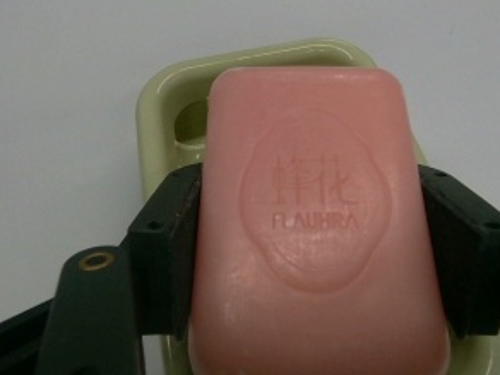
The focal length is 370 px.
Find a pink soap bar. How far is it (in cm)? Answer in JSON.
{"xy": [317, 302], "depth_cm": 6.7}
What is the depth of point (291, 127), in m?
0.08
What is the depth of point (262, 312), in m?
0.07
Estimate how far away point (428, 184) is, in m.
0.08
